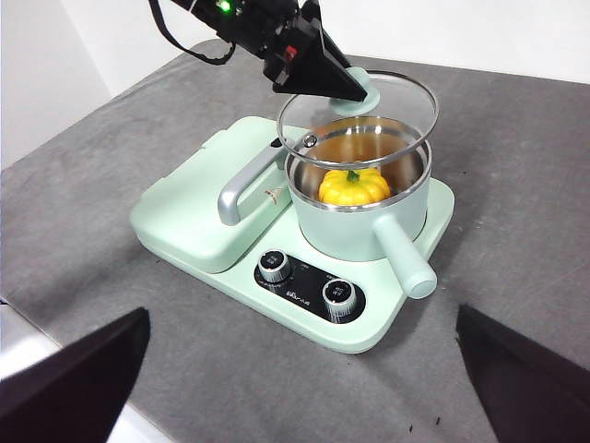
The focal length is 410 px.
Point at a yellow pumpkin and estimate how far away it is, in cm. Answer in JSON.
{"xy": [355, 187], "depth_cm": 46.8}
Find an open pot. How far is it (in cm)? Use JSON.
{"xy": [355, 232], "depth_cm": 42.4}
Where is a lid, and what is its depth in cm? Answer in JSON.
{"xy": [359, 105], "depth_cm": 43.9}
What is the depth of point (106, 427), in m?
0.10
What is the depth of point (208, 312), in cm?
51.5
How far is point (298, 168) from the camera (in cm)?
46.9
